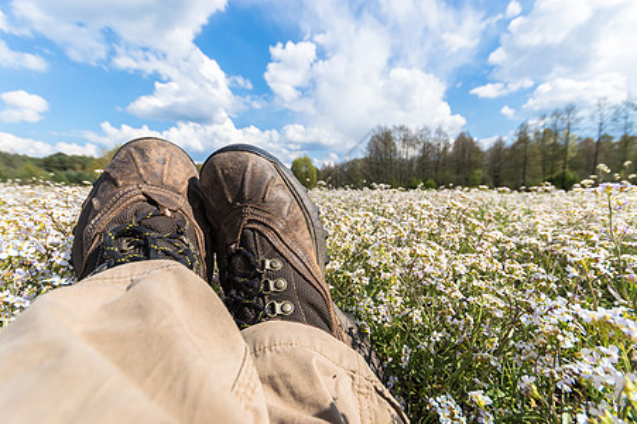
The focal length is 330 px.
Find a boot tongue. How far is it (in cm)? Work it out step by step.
Pixel: (150, 224)
Edge pixels: (113, 221), (182, 219)
Size in the image = √((182 − 113)² + (221 − 219)²) = 69 px
True size ≈ 6.0 cm
Depth = focal length × true size / size in the image = 330 × 6.0 / 69 = 28.7 cm
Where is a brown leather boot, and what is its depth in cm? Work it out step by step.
Pixel: (266, 240)
Edge pixels: (228, 146), (341, 339)
Size in the image = √((341 − 228)² + (339 − 146)²) = 224 px
True size ≈ 20.2 cm
Depth = focal length × true size / size in the image = 330 × 20.2 / 224 = 29.8 cm
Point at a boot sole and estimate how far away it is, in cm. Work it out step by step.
Pixel: (295, 192)
Edge pixels: (245, 144), (325, 262)
Size in the image = √((325 − 245)² + (262 − 144)²) = 143 px
True size ≈ 13.9 cm
Depth = focal length × true size / size in the image = 330 × 13.9 / 143 = 32.1 cm
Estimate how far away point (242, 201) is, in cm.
30.2
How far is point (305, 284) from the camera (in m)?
0.264
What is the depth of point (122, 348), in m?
0.118
